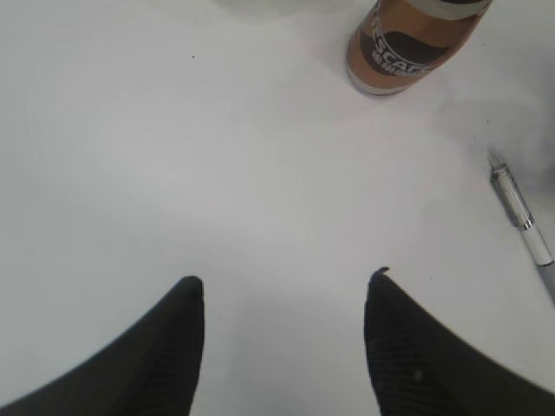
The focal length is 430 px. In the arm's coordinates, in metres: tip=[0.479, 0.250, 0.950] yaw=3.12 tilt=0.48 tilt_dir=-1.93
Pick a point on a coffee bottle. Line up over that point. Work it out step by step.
Coffee bottle: at (408, 48)
Spot straight below the gripper: (237, 257)
Gap right in the image ≈ 0.091 m
Gap up in the image ≈ 0.127 m
Image right, in the arm's axes = (cos(yaw), sin(yaw)) = (cos(3.12), sin(3.12)) = (-1.000, 0.022)
Image up, in the arm's axes = (-sin(yaw), cos(yaw)) = (-0.022, -1.000)
Move = gap right × image right + gap up × image up = 0.091 × (-1.000, 0.022) + 0.127 × (-0.022, -1.000) = (-0.094, -0.125) m
Target = tip + move = (0.479, 0.250) + (-0.094, -0.125) = (0.385, 0.125) m
Distance to move = √((-0.094)² + (-0.125)²) = 0.156 m
Lined up before moving (within 0.02 m)? 0.156 ≥ 0.02, so no
